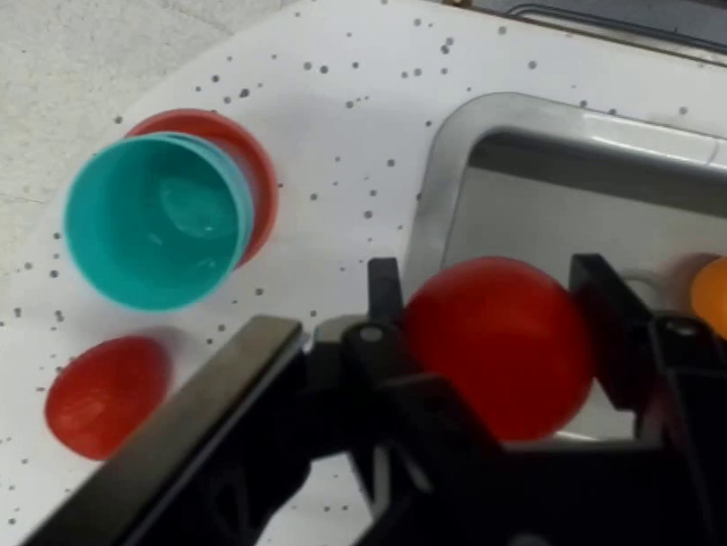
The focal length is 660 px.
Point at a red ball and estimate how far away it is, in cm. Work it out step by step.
Pixel: (494, 321)
Endpoints: (438, 274), (579, 409)
Size in the image = √((579 − 438)² + (409 − 274)²) = 195 px
Actual size ≈ 4.4 cm
Distance from the camera = focal length × actual size ÷ size in the image = 660 × 4.4 ÷ 195 = 14.9 cm
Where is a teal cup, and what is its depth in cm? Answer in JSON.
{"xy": [161, 205], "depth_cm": 23.8}
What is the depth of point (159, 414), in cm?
10.0
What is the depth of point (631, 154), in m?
0.265
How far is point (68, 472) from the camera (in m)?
0.277
